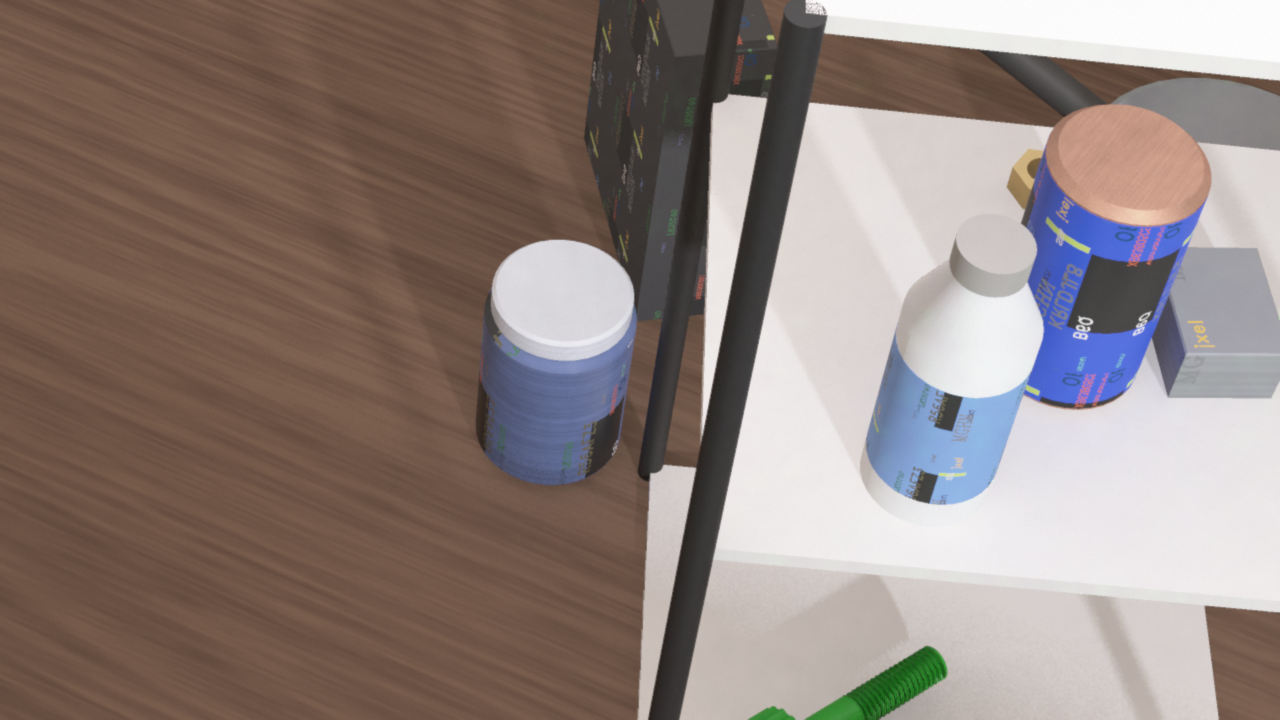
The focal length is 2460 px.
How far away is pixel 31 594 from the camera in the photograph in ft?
4.174

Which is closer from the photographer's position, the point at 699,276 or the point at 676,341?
the point at 676,341

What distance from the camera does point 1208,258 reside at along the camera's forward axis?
3.486ft

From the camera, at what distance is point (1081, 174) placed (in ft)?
3.136

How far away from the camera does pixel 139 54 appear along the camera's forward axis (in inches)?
60.35

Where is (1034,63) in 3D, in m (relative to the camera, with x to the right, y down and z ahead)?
(0.233, -0.175, 1.457)

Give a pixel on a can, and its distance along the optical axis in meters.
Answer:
(1107, 246), 0.958 meters

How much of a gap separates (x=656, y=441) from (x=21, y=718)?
0.360 metres

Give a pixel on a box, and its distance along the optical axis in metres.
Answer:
(1219, 327), 1.037 metres

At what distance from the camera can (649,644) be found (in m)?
1.281

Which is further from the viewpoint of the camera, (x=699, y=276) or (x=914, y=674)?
(x=699, y=276)

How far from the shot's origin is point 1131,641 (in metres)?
1.313

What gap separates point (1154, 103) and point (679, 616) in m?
0.616

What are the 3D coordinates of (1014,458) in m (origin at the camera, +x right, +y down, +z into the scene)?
(0.155, 0.041, 1.019)

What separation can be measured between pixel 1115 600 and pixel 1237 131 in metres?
0.334

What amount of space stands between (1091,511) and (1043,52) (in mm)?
292

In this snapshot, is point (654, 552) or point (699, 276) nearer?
point (654, 552)

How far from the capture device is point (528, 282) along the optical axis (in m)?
1.282

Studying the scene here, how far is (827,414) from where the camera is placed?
3.362ft
